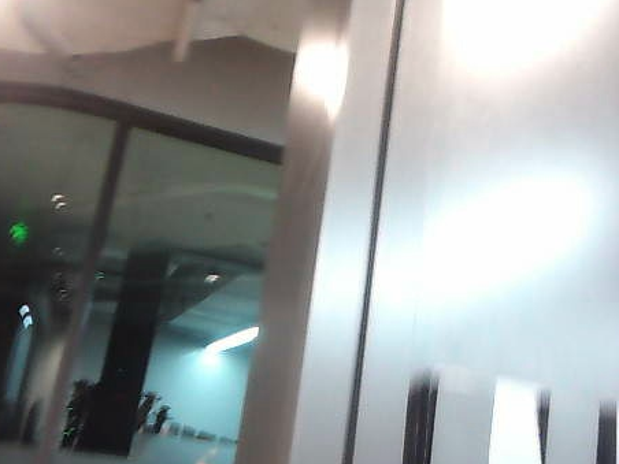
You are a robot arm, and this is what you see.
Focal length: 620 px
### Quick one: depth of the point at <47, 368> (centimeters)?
Looks like 265.6 cm.

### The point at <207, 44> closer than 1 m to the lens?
No

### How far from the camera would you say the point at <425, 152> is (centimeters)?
Its depth is about 31.4 cm.

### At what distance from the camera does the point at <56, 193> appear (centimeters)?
Approximately 288.6 cm.

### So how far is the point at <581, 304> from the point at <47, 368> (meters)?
It comes to 2.723 m.

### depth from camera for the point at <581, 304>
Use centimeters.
Its depth is about 32.2 cm.

